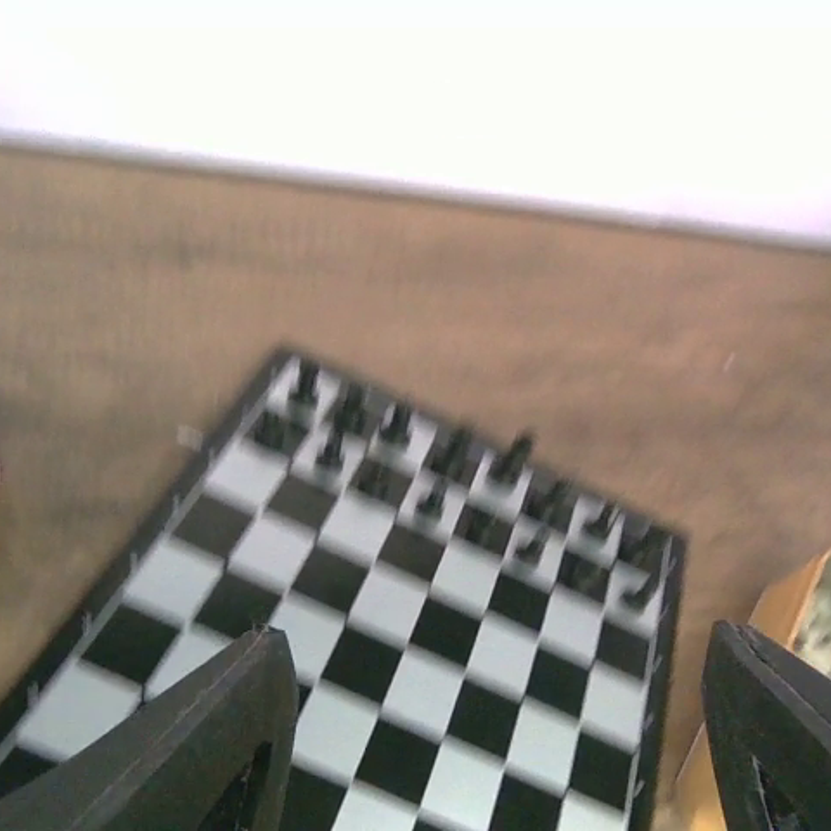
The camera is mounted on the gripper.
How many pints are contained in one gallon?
There are eight pints in one gallon.
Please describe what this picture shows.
A chessboard with dark pieces arranged along its far side rests on a brown wooden-looking surface, with two dark gripper fingers visible at the bottom of the view.
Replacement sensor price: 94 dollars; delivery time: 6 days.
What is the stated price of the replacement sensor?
94 dollars
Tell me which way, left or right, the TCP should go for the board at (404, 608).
left
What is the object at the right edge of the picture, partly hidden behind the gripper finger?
A light wooden box
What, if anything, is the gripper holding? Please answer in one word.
Nothing
